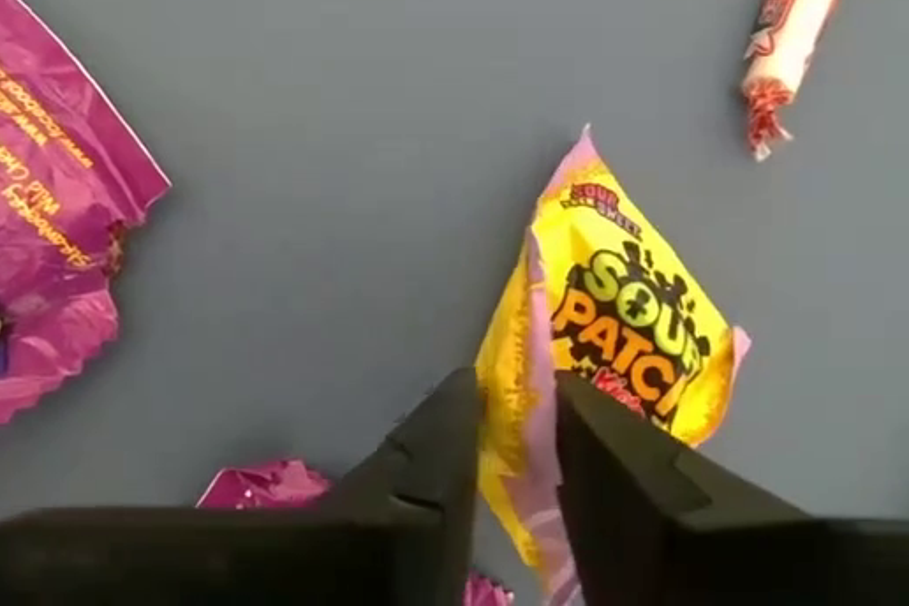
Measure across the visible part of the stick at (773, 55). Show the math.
True size ≈ 1.5 cm
Edges: (748, 47), (808, 68)
Size in pixels = √((808 − 748)² + (68 − 47)²) = 64 px
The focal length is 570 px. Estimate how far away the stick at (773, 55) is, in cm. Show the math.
Depth = focal length × true size / size in pixels = 570 × 1.5 / 64 = 13.4 cm
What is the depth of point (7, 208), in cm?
9.3
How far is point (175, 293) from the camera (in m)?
0.106
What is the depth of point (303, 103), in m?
0.112
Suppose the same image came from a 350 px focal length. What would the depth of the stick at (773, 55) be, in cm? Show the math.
Depth = focal length × true size / size in pixels = 350 × 1.5 / 64 = 8.2 cm
